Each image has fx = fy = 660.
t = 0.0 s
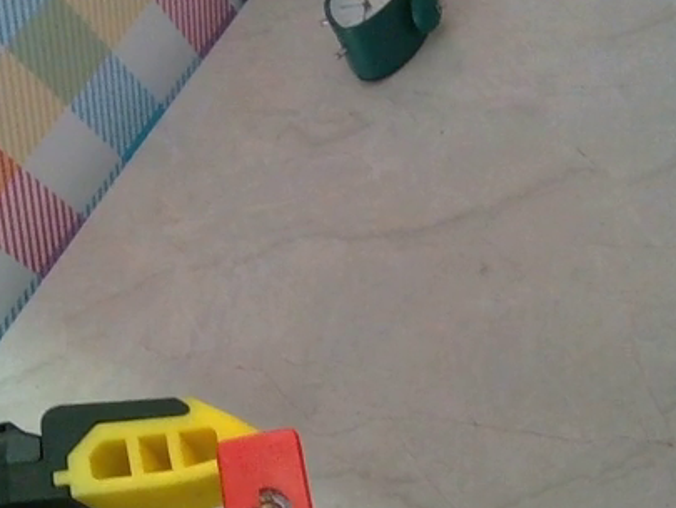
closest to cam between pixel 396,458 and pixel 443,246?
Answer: pixel 396,458
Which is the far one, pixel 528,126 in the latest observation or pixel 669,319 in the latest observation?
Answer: pixel 528,126 in the latest observation
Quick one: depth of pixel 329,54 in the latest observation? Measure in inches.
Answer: approx. 26.3 inches
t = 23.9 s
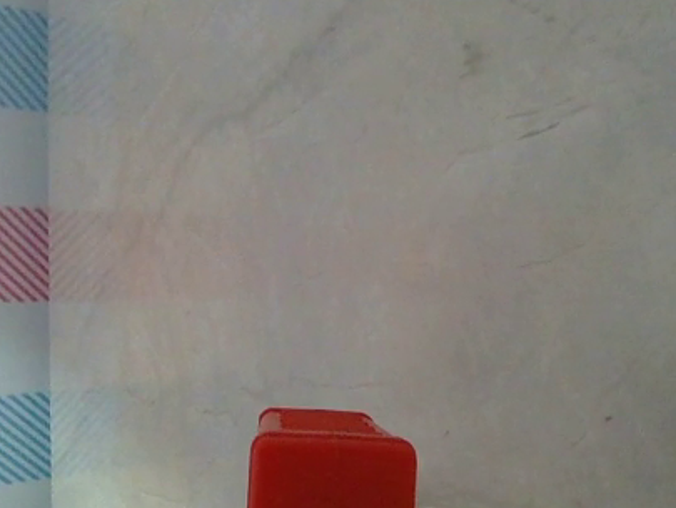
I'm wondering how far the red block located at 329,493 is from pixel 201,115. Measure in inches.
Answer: approx. 9.1 inches
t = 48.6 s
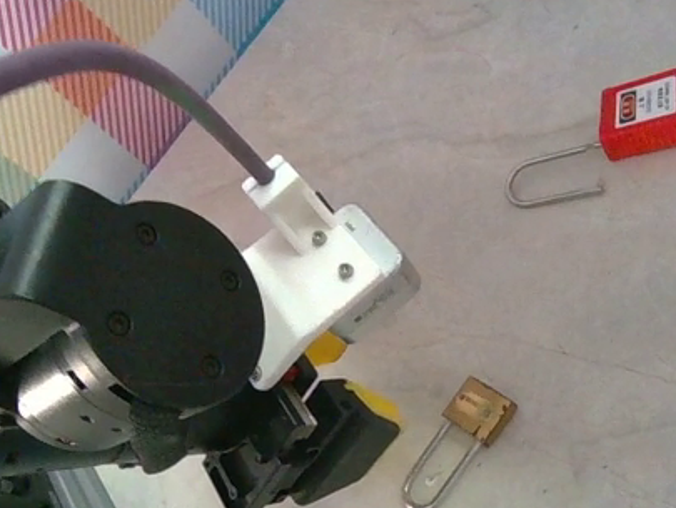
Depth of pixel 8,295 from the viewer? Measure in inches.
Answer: approx. 5.5 inches
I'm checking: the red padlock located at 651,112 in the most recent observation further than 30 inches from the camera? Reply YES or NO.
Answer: NO
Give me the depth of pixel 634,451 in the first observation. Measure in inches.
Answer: approx. 12.2 inches
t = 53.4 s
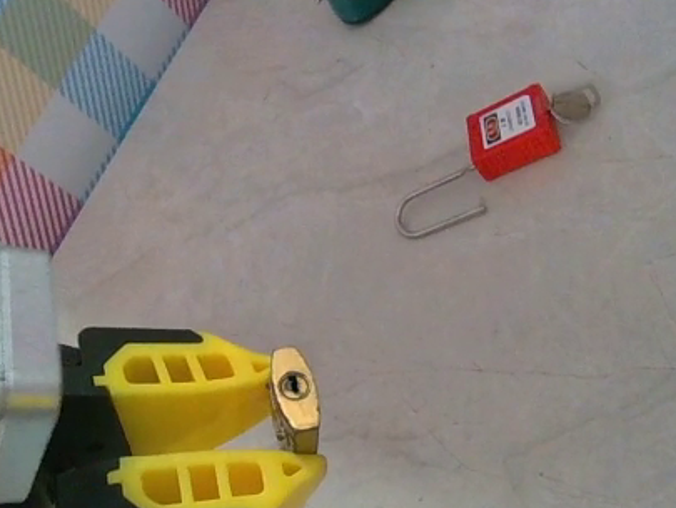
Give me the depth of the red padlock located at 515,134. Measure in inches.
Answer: approx. 14.6 inches
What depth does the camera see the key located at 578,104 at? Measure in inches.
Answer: approx. 14.5 inches
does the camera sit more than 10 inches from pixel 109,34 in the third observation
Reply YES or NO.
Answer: YES
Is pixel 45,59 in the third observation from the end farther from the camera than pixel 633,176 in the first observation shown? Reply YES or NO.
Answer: YES
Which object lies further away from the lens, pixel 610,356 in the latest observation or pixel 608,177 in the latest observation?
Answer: pixel 608,177 in the latest observation
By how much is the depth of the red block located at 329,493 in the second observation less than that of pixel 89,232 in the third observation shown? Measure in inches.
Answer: 2.9 inches
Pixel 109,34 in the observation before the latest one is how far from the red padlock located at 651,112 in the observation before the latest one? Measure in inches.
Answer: approx. 22.3 inches
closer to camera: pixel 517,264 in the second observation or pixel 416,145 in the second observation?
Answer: pixel 517,264 in the second observation
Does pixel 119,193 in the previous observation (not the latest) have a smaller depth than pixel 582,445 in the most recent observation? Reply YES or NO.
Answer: NO
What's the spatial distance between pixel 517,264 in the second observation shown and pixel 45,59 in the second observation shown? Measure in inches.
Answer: approx. 22.8 inches
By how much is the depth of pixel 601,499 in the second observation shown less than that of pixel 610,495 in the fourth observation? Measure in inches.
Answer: 5.4 inches
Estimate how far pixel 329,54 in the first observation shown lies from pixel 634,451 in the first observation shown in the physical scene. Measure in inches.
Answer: approx. 19.1 inches
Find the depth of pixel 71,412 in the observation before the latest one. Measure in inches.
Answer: approx. 6.3 inches
